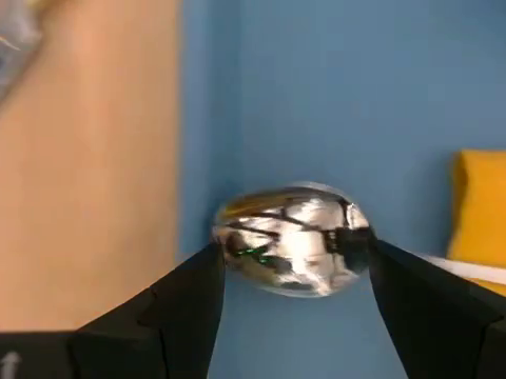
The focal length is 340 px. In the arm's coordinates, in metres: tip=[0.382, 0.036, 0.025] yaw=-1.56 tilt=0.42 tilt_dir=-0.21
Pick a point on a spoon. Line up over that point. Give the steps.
Spoon: at (291, 239)
Going straight down, the gripper lands at: (291, 251)
Offset right in the picture ~ 0.000 m
Offset up in the picture ~ 0.004 m
Picture right, in the arm's axes = (cos(yaw), sin(yaw)) = (cos(-1.56), sin(-1.56)) = (0.011, -1.000)
Picture up, in the arm's axes = (-sin(yaw), cos(yaw)) = (1.000, 0.011)
Move = offset right * picture right + offset up * picture up = 0.000 * (0.011, -1.000) + 0.004 * (1.000, 0.011) = (0.004, 0.000) m
Target = tip + move = (0.382, 0.036) + (0.004, 0.000) = (0.386, 0.036) m
Length of the move = sqrt(0.004**2 + 0.000**2) = 0.004 m
Lined up already (within 0.02 m)? 0.004 < 0.02, so yes
